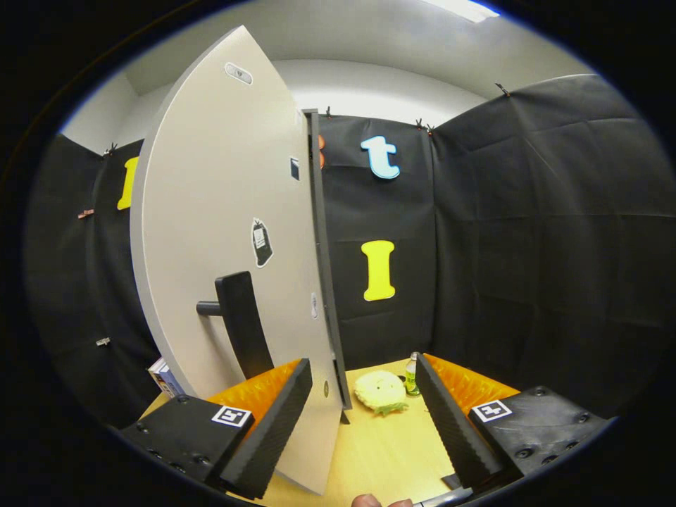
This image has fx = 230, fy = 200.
What is the distance between the camera and the point at [466, 157]? Measure in cm. Reply in plain English.
Approximately 77.4 centimetres.
How far back from the lens is the point at [448, 232]? Measure in cm. Reply in plain English.
Roughly 92.5 centimetres from the viewpoint.
Camera distance of the point at [489, 182]? Measure in cm. Reply in plain English.
Maybe 69.1 centimetres.
What's the camera's distance to the yellow slipper near [379, 391]? Measure in cm. Reply in plain English.
It's about 54.7 centimetres away.
